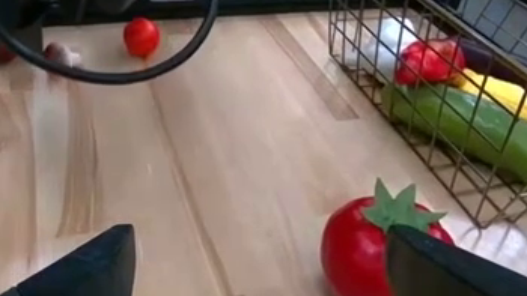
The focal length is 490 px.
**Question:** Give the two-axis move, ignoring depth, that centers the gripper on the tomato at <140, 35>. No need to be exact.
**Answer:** 9 cm to the left and 1 cm up

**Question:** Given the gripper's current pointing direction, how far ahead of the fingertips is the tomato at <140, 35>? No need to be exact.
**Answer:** Around 36 cm

